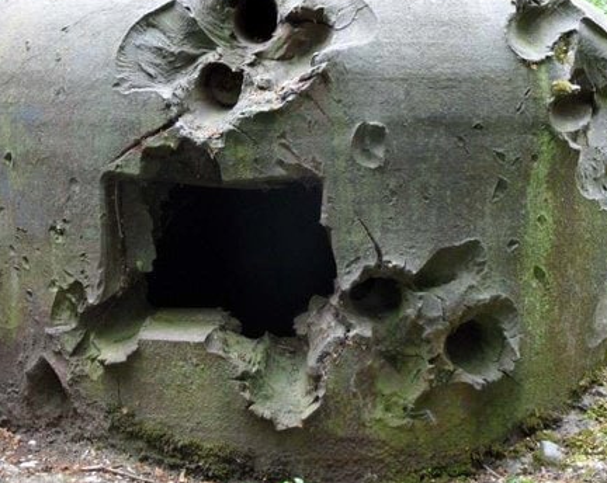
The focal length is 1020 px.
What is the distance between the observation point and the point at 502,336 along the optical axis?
2761mm

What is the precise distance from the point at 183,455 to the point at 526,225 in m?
1.13

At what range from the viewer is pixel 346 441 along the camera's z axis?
8.87 ft

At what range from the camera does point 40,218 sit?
285 cm

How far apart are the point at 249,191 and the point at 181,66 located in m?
0.91

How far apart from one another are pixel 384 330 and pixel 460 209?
14.6 inches

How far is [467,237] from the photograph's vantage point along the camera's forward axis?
8.68 feet

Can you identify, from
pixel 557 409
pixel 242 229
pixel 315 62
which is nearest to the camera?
pixel 315 62

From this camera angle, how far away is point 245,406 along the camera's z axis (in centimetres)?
270

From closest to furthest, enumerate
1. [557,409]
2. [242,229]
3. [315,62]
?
[315,62]
[557,409]
[242,229]

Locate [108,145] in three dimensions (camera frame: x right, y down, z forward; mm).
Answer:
(-516, -255, 2689)

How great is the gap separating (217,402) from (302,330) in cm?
30

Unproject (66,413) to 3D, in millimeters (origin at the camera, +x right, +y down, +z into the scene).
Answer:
(-691, 502, 2952)

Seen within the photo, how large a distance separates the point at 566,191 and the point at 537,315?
1.17 feet

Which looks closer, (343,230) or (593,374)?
(343,230)

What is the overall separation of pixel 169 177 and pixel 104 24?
0.46 meters

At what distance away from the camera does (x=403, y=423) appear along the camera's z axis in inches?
106

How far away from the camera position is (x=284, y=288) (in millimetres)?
3592

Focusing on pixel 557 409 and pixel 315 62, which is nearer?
pixel 315 62

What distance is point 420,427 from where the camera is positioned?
8.93 ft

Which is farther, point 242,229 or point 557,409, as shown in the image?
point 242,229

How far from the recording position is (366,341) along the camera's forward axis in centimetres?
263

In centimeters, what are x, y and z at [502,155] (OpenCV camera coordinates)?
(52, -23, 266)
